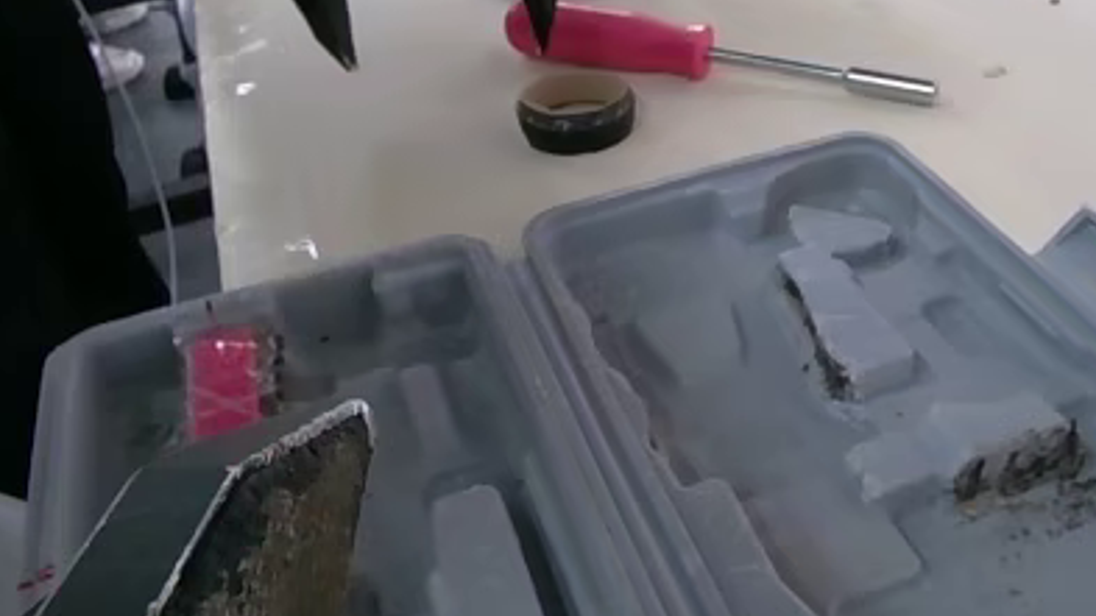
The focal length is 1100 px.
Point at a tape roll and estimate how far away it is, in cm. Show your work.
Pixel: (575, 110)
Endpoints: (517, 114), (634, 114)
Size in pixels = 634 - 517 = 117 px
Physical size ~ 4.3 cm
Distance from the camera = focal length * physical size / size in pixels = 1100 * 4.3 / 117 = 40.4 cm
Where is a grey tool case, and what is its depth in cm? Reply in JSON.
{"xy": [748, 472], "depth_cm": 26.1}
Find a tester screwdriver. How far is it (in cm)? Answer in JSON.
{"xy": [614, 40], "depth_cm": 43.1}
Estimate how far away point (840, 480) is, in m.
0.26
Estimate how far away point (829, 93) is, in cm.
42.1
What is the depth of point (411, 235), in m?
0.37
